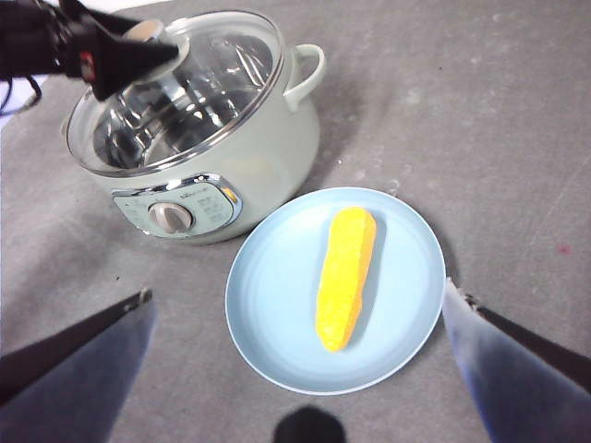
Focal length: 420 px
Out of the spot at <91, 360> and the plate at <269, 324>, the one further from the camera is the plate at <269, 324>.
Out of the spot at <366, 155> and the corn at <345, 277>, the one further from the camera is the spot at <366, 155>.
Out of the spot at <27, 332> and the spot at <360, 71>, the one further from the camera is the spot at <360, 71>.
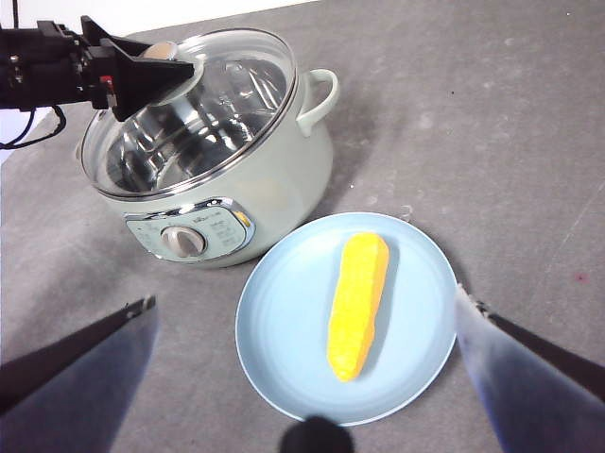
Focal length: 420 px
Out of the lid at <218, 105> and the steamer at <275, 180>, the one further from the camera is the lid.
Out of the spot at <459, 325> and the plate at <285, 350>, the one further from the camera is the plate at <285, 350>.
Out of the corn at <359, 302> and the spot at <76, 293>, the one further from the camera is the spot at <76, 293>.
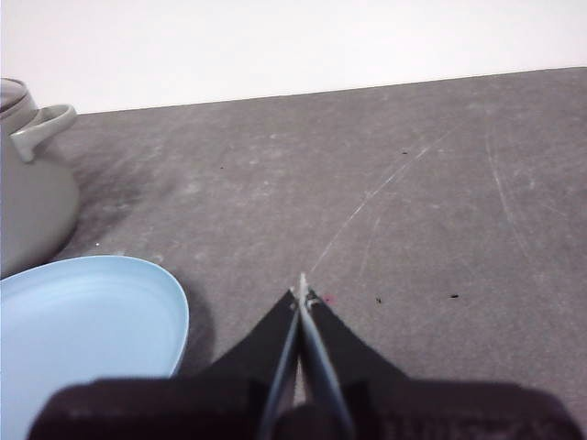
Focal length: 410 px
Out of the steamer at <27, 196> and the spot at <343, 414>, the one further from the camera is the steamer at <27, 196>.
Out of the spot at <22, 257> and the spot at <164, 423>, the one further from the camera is the spot at <22, 257>.
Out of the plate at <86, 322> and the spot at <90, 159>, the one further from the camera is the spot at <90, 159>.
